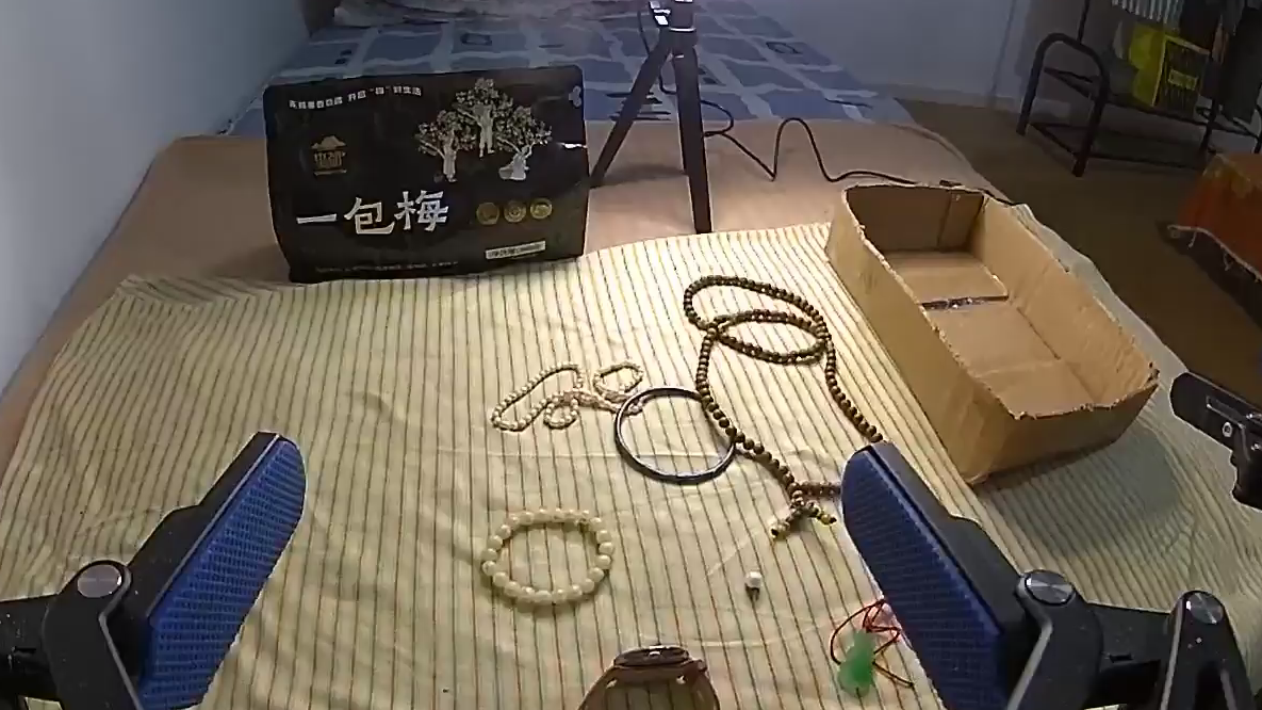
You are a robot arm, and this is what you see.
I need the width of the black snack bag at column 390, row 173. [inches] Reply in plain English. The real-world width of the black snack bag at column 390, row 173 is close to 5.7 inches.
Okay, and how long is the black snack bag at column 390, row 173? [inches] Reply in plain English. The estimated length of the black snack bag at column 390, row 173 is 9.2 inches.
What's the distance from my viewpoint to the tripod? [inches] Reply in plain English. From the viewpoint of this photo, the tripod is 20.1 inches away.
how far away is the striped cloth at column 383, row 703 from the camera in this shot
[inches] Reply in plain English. Seen from the camera, the striped cloth at column 383, row 703 lies at a depth of 8.9 inches.
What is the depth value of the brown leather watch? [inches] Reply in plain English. The distance between the lens and the brown leather watch is 9.2 inches.
